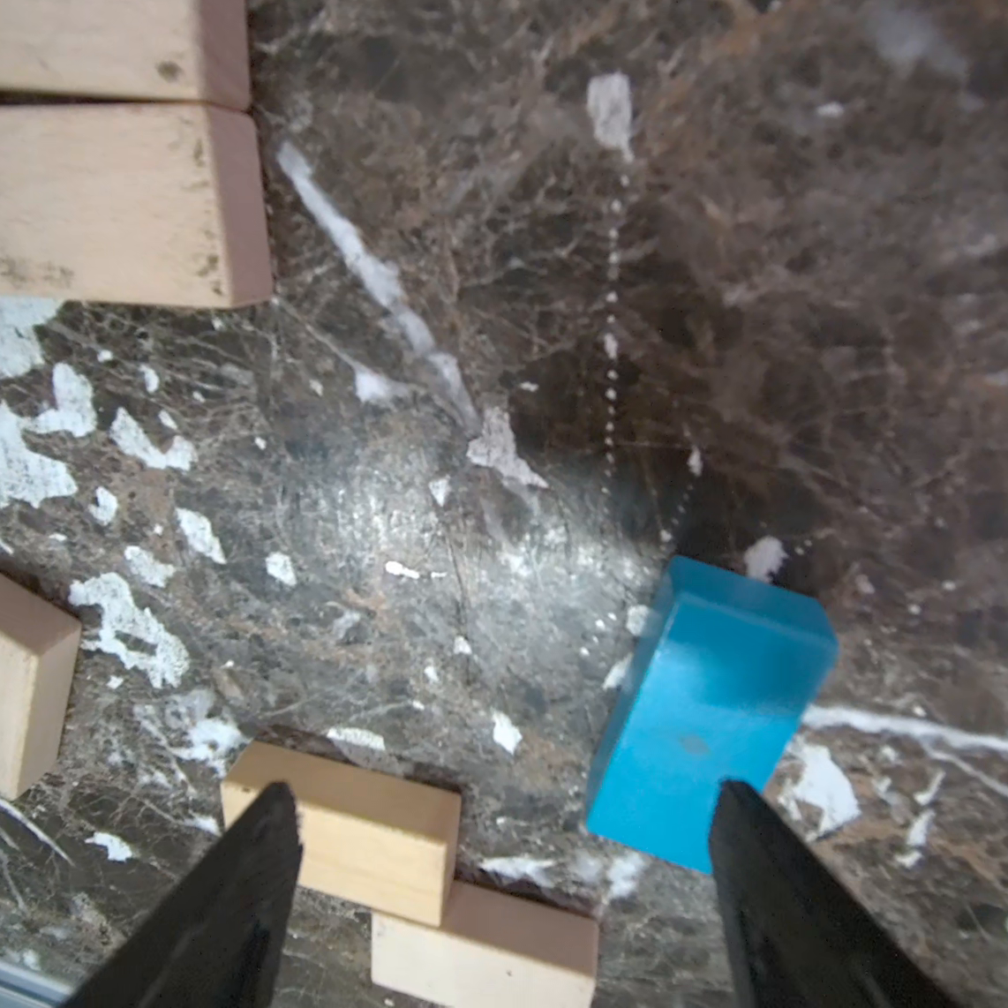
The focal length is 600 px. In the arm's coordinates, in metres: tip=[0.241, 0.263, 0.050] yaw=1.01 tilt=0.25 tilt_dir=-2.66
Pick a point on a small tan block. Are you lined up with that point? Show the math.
Small tan block: pixel (376, 825)
Where the gripper would land: (547, 656)
Error right in the picture ≈ -0.038 m
Error up in the picture ≈ -0.041 m
Picture right, in the arm's axes = (cos(yaw), sin(yaw)) = (cos(1.01), sin(1.01)) = (0.532, 0.847)
Picture up, in the arm's axes = (-sin(yaw), cos(yaw)) = (-0.847, 0.532)
Move = error right * picture right + error up * picture up = -0.038 * (0.532, 0.847) + (-0.041) * (-0.847, 0.532) = (0.015, -0.054) m
New position = tip + move = (0.241, 0.263) + (0.015, -0.054) = (0.256, 0.209) m
Distance to move = sqrt(0.015^2 + (-0.054)^2) = 0.056 m
Lined up (within 0.02 m)? 0.056 >= 0.02, so no
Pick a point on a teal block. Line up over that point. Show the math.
Teal block: pixel (734, 657)
Where the gripper would land: (547, 656)
Error right in the picture ≈ 0.036 m
Error up in the picture ≈ 0.017 m
Picture right, in the arm's axes = (cos(yaw), sin(yaw)) = (cos(1.01), sin(1.01)) = (0.532, 0.847)
Picture up, in the arm's axes = (-sin(yaw), cos(yaw)) = (-0.847, 0.532)
Move = error right * picture right + error up * picture up = 0.036 * (0.532, 0.847) + 0.017 * (-0.847, 0.532) = (0.005, 0.040) m
New position = tip + move = (0.241, 0.263) + (0.005, 0.040) = (0.246, 0.303) m
Distance to move = sqrt(0.005^2 + 0.040^2) = 0.040 m
Lined up before the move (within 0.02 m)? 0.040 >= 0.02, so no
